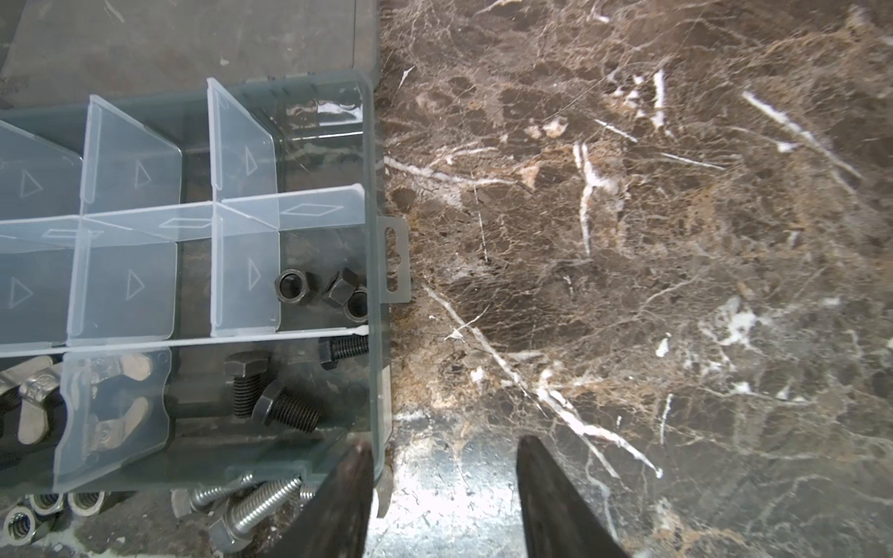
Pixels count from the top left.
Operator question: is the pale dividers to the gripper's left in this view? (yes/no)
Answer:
yes
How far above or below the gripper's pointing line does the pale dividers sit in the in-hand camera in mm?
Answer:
up: 62mm
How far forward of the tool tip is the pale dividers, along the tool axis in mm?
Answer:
about 135mm
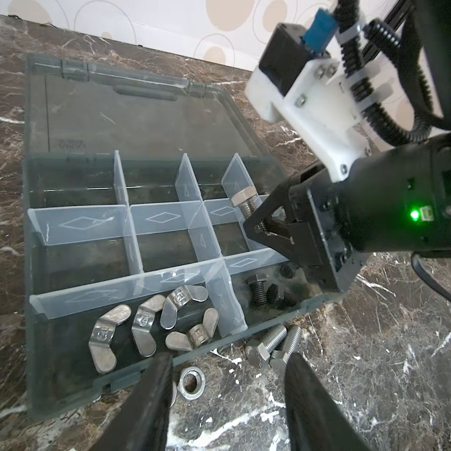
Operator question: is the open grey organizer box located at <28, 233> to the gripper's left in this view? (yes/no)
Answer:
yes
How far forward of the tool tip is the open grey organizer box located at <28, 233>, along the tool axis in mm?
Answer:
about 112mm
